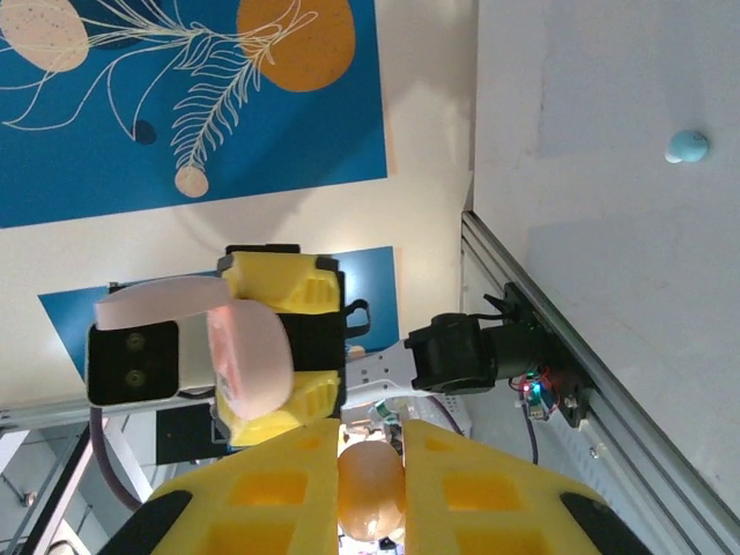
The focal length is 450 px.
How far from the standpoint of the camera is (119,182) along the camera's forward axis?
693mm

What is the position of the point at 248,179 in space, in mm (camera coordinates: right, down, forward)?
(-186, -151, 713)

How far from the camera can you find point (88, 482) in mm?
3636

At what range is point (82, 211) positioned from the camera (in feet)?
2.325

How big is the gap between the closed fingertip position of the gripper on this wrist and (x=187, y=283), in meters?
0.079

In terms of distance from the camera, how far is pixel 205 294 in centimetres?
13.7

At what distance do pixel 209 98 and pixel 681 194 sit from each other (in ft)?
1.953

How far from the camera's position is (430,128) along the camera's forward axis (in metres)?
0.707

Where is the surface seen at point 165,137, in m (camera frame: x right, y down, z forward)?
(-0.298, -0.206, 0.669)

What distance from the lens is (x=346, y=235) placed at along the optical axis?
0.778 m

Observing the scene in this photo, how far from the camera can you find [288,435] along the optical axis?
8.1cm

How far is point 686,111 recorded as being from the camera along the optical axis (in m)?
0.276

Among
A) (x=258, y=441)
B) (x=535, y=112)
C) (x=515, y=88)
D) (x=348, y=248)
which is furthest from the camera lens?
(x=348, y=248)

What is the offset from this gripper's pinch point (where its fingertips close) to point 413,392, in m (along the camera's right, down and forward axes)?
(0.051, 0.096, 0.412)

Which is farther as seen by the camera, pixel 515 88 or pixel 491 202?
pixel 491 202

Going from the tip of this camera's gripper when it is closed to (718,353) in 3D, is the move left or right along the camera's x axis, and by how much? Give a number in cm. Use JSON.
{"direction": "right", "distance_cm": 21.7}

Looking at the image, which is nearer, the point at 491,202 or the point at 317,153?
the point at 491,202

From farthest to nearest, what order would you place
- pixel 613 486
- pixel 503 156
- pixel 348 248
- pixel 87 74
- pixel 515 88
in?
pixel 348 248, pixel 87 74, pixel 503 156, pixel 515 88, pixel 613 486

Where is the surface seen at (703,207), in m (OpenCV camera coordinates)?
(0.205, -0.042, 0.273)

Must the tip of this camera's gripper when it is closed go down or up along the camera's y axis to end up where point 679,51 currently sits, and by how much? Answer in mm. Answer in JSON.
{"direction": "up", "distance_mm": 172}

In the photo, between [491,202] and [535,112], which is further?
[491,202]

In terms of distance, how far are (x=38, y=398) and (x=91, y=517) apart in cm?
385.5

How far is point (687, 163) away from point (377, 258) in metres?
0.558

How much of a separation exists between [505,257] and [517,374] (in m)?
0.177

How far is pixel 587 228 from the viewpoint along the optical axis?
0.404m

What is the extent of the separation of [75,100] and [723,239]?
75.5cm
